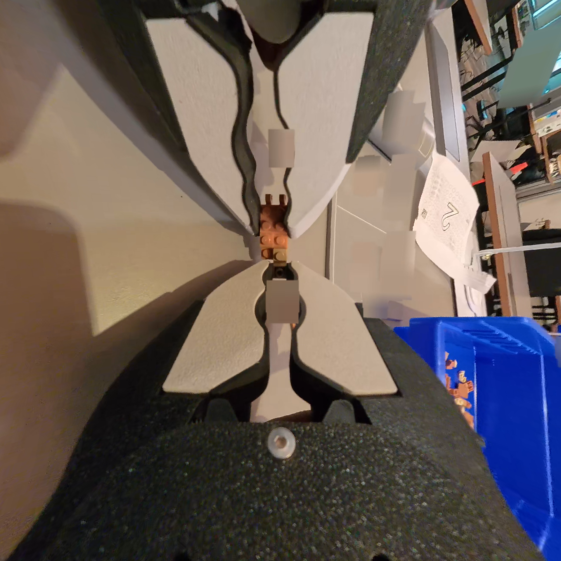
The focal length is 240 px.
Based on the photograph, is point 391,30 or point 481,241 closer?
point 391,30

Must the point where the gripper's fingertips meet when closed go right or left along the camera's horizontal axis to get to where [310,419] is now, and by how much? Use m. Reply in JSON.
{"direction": "right", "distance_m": 0.021}

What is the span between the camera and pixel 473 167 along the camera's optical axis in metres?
3.88

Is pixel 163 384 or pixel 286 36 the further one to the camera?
pixel 286 36

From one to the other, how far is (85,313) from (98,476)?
0.07 metres

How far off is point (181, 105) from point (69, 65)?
0.222 feet

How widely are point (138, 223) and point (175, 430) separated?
0.10m

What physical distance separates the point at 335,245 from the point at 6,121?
19.3 cm

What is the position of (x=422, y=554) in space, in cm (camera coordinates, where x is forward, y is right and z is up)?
(3.7, 2.2, -4.3)

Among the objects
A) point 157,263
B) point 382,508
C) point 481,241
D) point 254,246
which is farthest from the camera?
point 481,241

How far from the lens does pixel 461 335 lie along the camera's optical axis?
24.5cm

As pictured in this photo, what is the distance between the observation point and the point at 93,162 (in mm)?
107

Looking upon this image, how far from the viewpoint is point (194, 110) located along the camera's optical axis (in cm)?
8.8

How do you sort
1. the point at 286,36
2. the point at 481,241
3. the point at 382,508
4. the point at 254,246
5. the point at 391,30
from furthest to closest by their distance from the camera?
the point at 481,241, the point at 254,246, the point at 286,36, the point at 391,30, the point at 382,508

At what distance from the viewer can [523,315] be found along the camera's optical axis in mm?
1470

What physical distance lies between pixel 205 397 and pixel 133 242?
3.44 inches

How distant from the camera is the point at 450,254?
13.63 inches

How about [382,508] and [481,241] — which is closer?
[382,508]

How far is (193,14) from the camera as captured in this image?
0.07 metres

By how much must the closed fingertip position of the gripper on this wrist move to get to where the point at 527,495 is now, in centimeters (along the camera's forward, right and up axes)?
(16.9, 32.9, -29.5)

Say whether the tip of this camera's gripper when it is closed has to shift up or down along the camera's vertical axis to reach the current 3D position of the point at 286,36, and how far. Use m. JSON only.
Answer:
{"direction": "up", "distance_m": 0.084}

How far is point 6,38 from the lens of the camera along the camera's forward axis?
0.306 ft

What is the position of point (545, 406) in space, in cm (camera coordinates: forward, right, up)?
(32.2, 36.3, -17.2)

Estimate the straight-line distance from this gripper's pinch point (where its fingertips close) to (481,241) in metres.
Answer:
1.86

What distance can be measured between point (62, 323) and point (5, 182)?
5.7 cm

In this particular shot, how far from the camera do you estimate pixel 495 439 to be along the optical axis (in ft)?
1.15

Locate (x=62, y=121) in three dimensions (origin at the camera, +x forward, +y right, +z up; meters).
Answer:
(0.101, -0.094, 0.068)
